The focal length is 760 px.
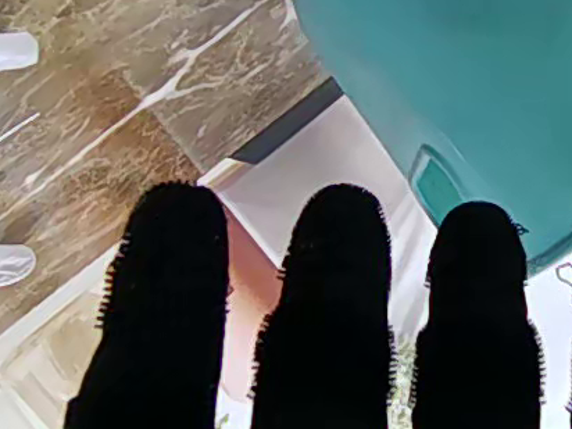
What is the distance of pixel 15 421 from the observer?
1.966ft

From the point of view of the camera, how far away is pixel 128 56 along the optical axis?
0.952 feet

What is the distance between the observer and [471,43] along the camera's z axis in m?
0.207

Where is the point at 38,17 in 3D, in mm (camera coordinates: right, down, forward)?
(-67, -57, 235)

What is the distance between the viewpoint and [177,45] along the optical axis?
0.309 m

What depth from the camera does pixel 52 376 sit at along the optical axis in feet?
1.944

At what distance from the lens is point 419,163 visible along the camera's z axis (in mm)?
241

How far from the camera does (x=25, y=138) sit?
29.9cm

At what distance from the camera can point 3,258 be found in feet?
1.221

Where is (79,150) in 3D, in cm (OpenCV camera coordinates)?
(-8.0, -2.7, 34.0)

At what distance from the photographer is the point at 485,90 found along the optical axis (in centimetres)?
20.8

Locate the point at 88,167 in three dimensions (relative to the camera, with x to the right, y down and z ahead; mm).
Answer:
(-82, -22, 363)
